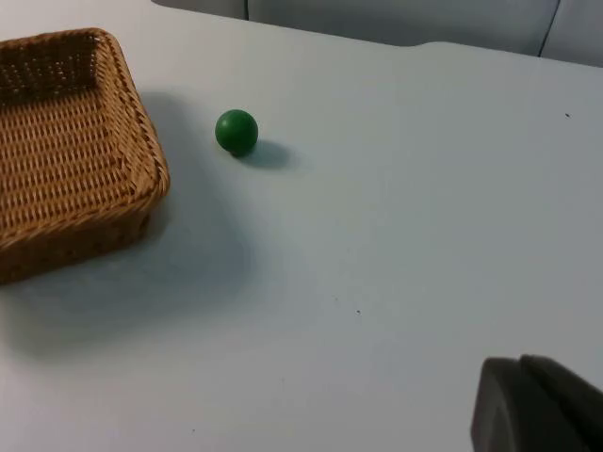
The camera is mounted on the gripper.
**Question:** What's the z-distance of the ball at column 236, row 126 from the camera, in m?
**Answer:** 0.562 m

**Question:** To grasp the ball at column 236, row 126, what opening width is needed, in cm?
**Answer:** 4.2 cm

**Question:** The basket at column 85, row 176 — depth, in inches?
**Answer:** 21.6 in

